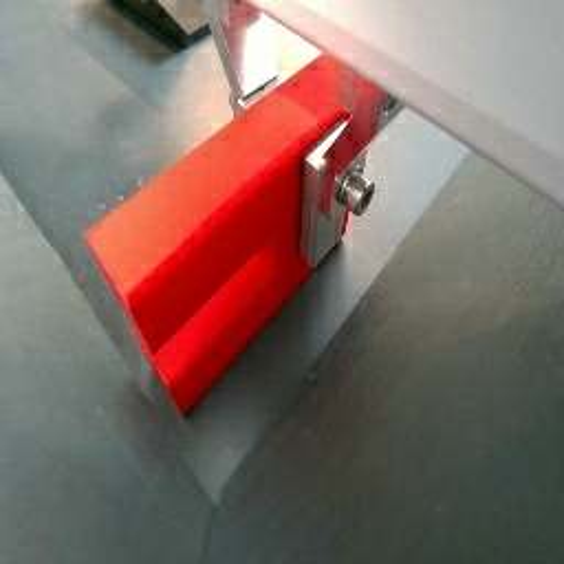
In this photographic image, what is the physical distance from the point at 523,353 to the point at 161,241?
0.094 meters

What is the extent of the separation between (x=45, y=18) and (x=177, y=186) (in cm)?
28.8

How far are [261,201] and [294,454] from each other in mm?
62

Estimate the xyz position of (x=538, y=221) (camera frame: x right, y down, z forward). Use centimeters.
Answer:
(8.0, -1.4, 10.4)

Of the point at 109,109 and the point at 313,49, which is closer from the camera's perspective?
the point at 109,109

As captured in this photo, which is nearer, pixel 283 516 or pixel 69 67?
pixel 283 516

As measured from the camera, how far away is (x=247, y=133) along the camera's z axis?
0.409 feet

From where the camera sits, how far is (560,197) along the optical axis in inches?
2.26

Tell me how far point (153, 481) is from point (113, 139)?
0.567ft

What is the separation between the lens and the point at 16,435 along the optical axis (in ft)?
0.305

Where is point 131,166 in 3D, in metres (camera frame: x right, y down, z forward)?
(-0.087, -0.052, 0.205)

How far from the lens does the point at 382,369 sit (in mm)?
103

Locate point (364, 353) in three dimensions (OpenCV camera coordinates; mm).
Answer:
(30, 18, 117)

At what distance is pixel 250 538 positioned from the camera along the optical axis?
0.294ft

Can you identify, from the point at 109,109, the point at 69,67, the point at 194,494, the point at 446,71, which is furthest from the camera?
the point at 69,67

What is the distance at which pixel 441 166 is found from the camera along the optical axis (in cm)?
19.9

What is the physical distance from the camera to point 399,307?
4.83 inches

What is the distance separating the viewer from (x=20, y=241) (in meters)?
0.153

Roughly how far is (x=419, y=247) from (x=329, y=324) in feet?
0.151

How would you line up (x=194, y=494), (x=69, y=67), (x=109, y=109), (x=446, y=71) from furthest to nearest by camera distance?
(x=69, y=67)
(x=109, y=109)
(x=194, y=494)
(x=446, y=71)

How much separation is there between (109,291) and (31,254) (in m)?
0.034

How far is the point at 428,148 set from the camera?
0.207m

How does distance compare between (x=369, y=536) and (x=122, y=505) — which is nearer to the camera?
(x=369, y=536)
